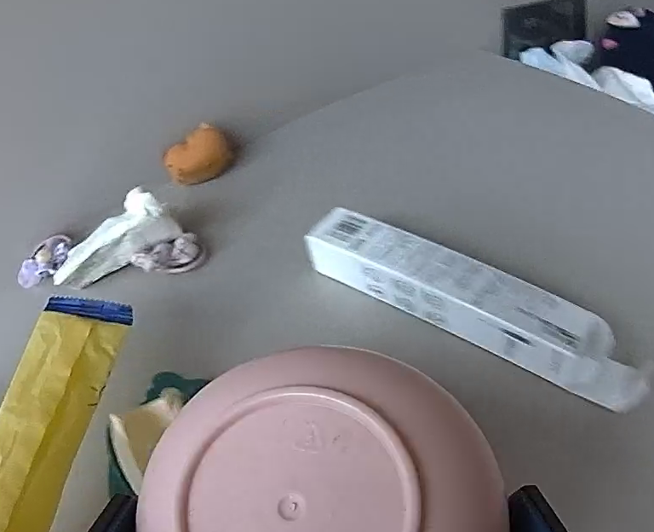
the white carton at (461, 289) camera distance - 202 millimetres
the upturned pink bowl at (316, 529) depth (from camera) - 87 millimetres
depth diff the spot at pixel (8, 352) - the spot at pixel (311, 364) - 150 millimetres
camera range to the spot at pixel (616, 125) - 328 millimetres
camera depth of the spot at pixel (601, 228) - 250 millimetres
